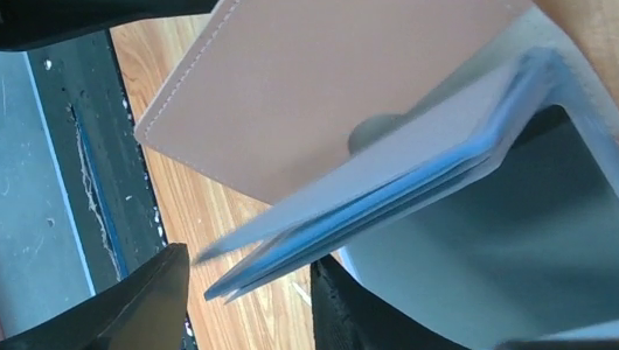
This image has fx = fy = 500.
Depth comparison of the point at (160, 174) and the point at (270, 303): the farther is the point at (160, 174).
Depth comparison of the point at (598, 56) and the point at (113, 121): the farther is the point at (113, 121).
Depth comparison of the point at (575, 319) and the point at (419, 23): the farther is the point at (575, 319).
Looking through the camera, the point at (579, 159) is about 0.14 metres away.
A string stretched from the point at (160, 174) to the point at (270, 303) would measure 0.10 metres.
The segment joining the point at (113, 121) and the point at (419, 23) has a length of 0.23 metres.
